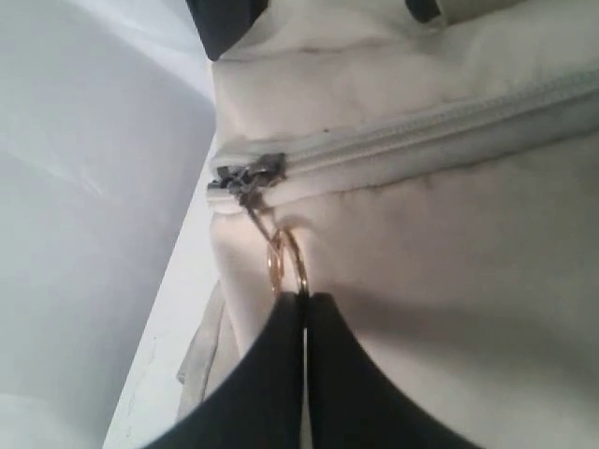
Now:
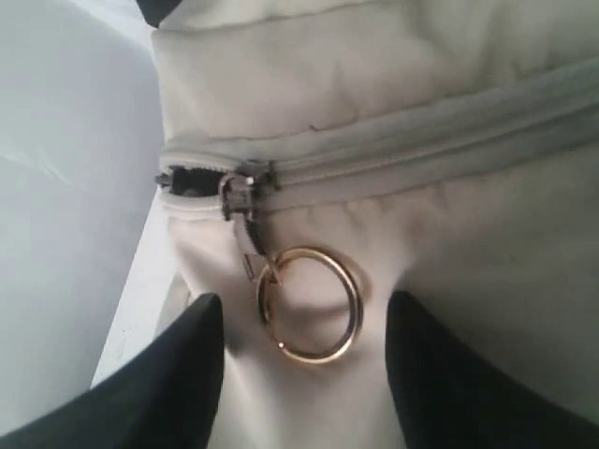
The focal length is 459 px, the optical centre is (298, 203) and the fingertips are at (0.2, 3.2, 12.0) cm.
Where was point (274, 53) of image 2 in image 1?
[304, 74]
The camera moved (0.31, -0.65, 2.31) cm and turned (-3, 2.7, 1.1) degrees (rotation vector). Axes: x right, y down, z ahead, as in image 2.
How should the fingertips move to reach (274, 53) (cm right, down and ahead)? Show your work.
In image 1: (304, 74)
Lens distortion: small
Without the rotation = (304, 74) rotated by (3, -2.7, -1.1) degrees = (280, 48)
Disparity in x = 280 - 274 = 6 px, too small to triangulate
Estimated depth: about 11.8 cm
Right of the camera = (x - centre x) * depth / focal length = (274 - 298) * 11.8 / 459 = -0.6 cm
Down from the camera = (y - centre y) * depth / focal length = (53 - 203) * 11.8 / 459 = -3.9 cm
From the fingertips = (right, down, depth) - fingertips = (-0.6, -3.9, 11.8) - (0.2, 3.2, 12.0) = (-0.8, -7.1, -0.2) cm
Between the fingers? no
